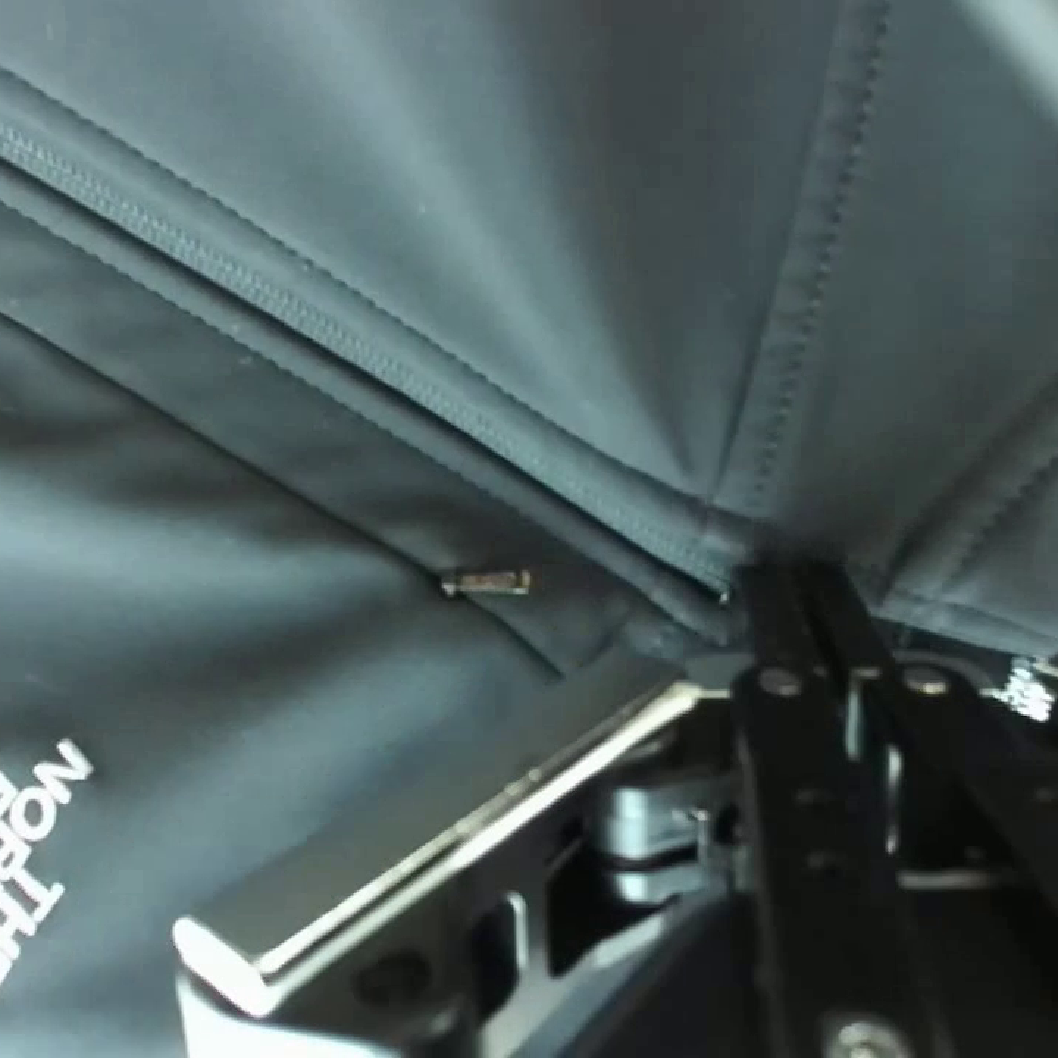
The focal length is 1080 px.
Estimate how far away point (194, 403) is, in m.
0.194
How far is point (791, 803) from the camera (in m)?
0.099
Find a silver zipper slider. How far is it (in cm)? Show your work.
Pixel: (498, 582)
Opposite edges: (441, 584), (532, 582)
Span in pixels = √((532 - 441)² + (584 - 582)²) = 91 px
Actual span ≈ 1.6 cm
Depth = focal length × actual span / span in pixels = 1080 × 1.6 / 91 = 19.0 cm
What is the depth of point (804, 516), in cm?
17.4
